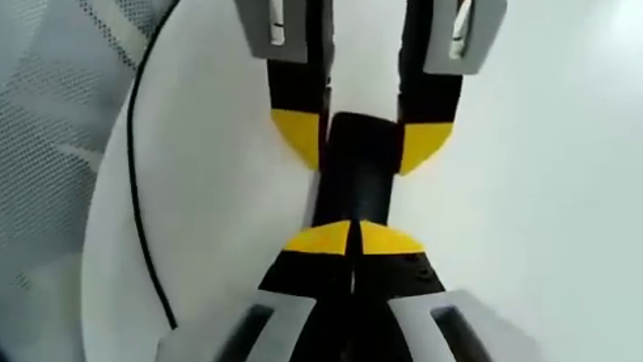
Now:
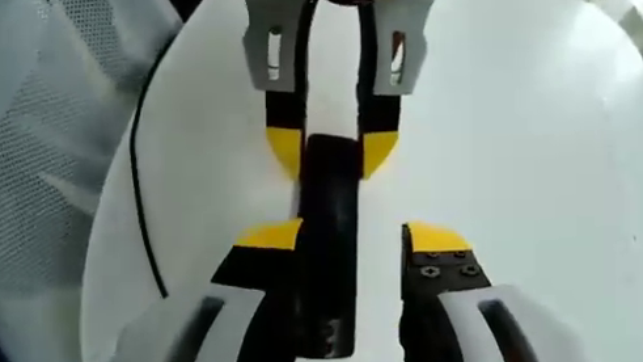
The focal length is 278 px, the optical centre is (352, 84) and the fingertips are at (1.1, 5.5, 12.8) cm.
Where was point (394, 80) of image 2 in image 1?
[456, 51]
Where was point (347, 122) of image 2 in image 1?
[383, 102]
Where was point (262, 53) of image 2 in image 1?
[260, 5]
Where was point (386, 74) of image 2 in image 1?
[445, 42]
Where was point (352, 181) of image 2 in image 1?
[385, 173]
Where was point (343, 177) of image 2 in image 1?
[374, 164]
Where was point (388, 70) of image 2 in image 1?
[447, 36]
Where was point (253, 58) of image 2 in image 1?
[248, 12]
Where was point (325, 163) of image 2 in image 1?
[351, 148]
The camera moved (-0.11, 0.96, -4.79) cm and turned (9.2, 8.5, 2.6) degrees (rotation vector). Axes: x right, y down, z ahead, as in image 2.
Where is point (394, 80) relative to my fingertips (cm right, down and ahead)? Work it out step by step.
Match in image 1: (456, 51)
Lens distortion: small
Without the rotation = (456, 51) rotated by (-9.2, -8.5, -2.6) degrees = (410, 93)
Shift in x = 410 - 394 = 16 px
Pixels from centre = 410 - 352 = 58 px
Depth = (focal length × move right - pixels from centre × move ahead) / shift = (278 × (-0.11) - 58 × (-4.79)) / 16 = (-30.58 - (-277.82)) / 16 = 247.24 / 16 = 15.5 cm
Right of the camera = (x - centre x) × depth / focal length = (394 - 352) × 15.5 / 278 = 2.3 cm
Down from the camera = (y - centre y) × depth / focal length = (80 - 84) × 15.5 / 278 = -0.2 cm
From the fingertips = (right, down, depth) - fingertips = (2.3, -0.2, 15.5) - (1.1, 5.5, 12.8) = (1.2, -5.7, 2.7) cm
Would the fingertips close on that exact spot? no
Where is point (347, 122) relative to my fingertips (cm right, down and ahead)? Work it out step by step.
Match in image 1: (383, 102)
Lens distortion: small
Without the rotation = (383, 102) rotated by (-9.2, -8.5, -2.6) degrees = (344, 147)
Shift in y = 147 - 122 = 25 px
Pixels from centre = 147 - 84 = 63 px
Depth = (focal length × move down - pixels from centre × move ahead) / shift = (278 × 0.96 - 63 × (-4.79)) / 25 = (266.88 - (-301.77)) / 25 = 568.65 / 25 = 22.7 cm
Right of the camera = (x - centre x) × depth / focal length = (347 - 352) × 22.7 / 278 = -0.4 cm
Down from the camera = (y - centre y) × depth / focal length = (122 - 84) × 22.7 / 278 = 3.1 cm
From the fingertips = (right, down, depth) - fingertips = (-0.4, 3.1, 22.7) - (1.1, 5.5, 12.8) = (-1.5, -2.4, 9.9) cm
Would the fingertips close on that exact spot? no
